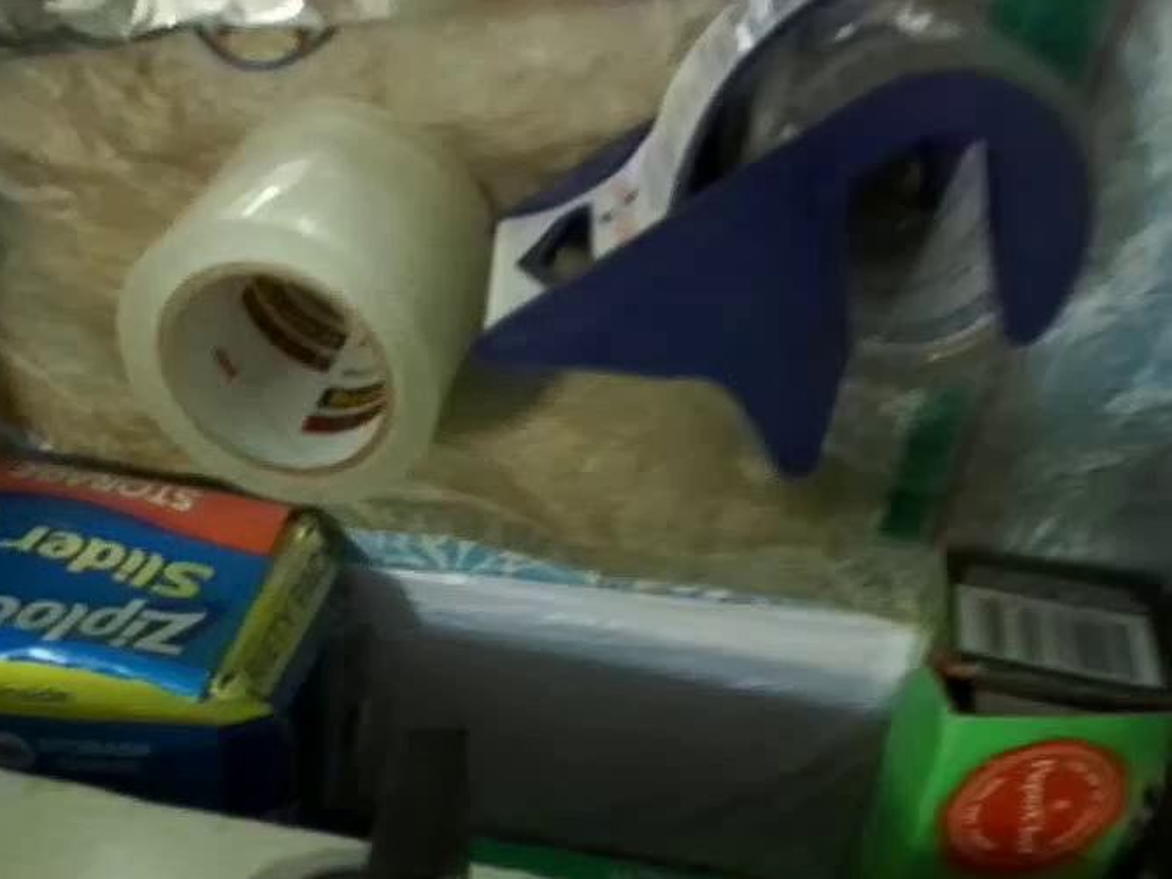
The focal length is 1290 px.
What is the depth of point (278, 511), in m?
0.301
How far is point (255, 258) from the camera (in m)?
0.213
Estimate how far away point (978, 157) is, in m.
0.186
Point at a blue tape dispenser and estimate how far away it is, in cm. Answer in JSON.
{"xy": [690, 255], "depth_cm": 19.2}
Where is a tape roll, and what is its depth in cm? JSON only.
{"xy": [285, 386], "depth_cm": 25.7}
